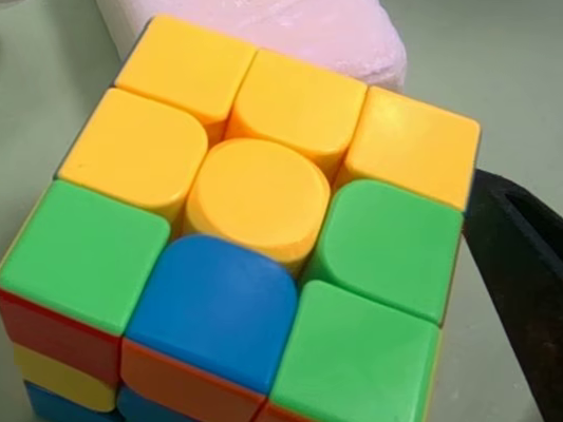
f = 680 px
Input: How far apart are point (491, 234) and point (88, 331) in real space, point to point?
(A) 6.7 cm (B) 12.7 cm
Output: A
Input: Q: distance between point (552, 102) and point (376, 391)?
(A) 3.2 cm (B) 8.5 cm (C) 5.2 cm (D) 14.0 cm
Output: D
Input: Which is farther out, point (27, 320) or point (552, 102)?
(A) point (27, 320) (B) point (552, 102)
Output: B
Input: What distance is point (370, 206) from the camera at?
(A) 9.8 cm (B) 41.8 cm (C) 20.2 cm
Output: A
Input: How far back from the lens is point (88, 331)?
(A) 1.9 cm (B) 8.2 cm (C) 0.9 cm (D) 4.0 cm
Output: B
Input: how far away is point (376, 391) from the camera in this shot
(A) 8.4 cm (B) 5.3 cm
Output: A
